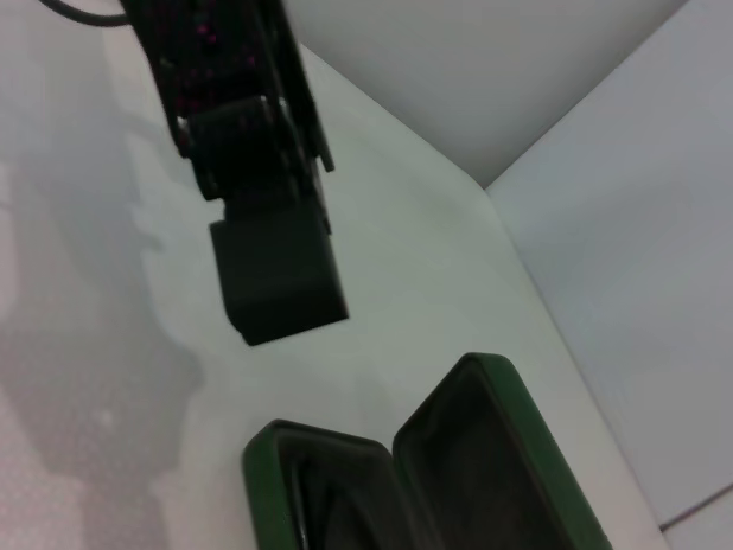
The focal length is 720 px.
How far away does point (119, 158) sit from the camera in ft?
1.134

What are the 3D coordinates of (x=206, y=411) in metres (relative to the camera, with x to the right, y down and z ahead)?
(-0.062, 0.053, 0.279)

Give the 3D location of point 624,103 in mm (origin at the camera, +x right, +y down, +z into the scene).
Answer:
(220, -147, 617)

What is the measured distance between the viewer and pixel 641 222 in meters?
0.563

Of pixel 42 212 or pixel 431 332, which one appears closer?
pixel 42 212

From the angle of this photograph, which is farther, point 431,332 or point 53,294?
point 431,332

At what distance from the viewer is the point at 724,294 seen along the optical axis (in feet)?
1.620

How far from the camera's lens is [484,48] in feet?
2.140

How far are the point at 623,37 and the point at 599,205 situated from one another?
17.1 centimetres

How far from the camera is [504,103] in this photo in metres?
0.697

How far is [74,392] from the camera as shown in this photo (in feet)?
0.791

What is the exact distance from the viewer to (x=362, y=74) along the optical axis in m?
0.652

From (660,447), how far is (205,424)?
0.346 m

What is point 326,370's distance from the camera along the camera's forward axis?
1.149 feet

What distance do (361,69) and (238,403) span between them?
428mm

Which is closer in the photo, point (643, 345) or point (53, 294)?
point (53, 294)

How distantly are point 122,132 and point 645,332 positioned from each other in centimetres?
38.4

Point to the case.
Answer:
(344, 498)
